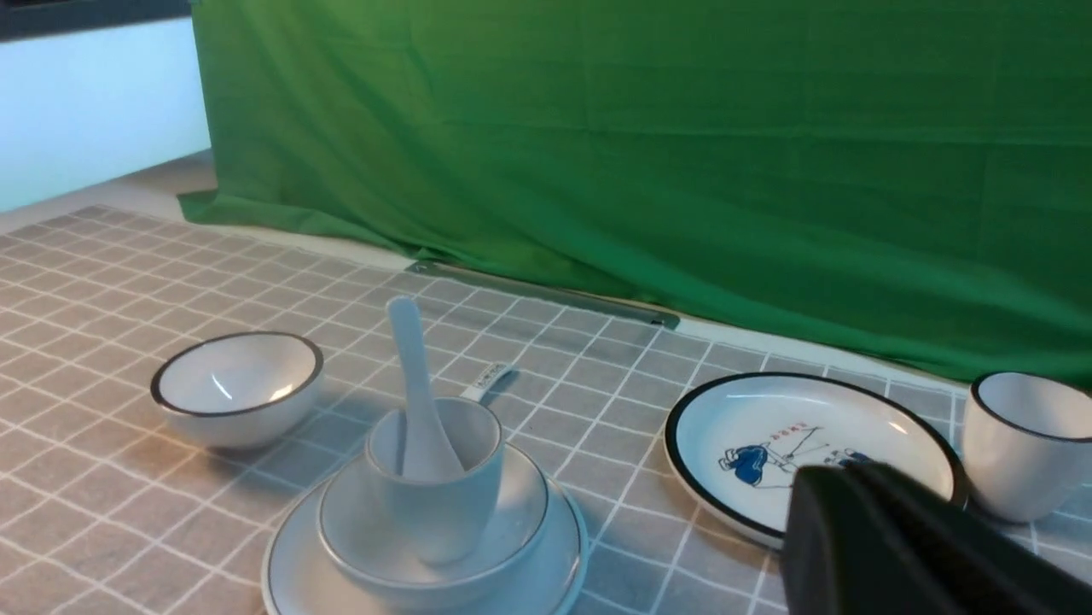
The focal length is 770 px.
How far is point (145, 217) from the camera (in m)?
0.936
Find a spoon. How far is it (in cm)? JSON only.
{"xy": [430, 462], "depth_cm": 42.5}
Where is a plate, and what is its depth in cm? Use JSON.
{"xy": [760, 424], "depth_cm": 56.7}
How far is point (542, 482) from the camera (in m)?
0.449
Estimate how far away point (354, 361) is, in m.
0.654
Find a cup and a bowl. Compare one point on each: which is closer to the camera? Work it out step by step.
Cup: at (1029, 412), depth ≈ 48.7 cm
Bowl: at (236, 385), depth ≈ 57.2 cm
Compare the depths: 48.7 < 57.2
Closer: cup
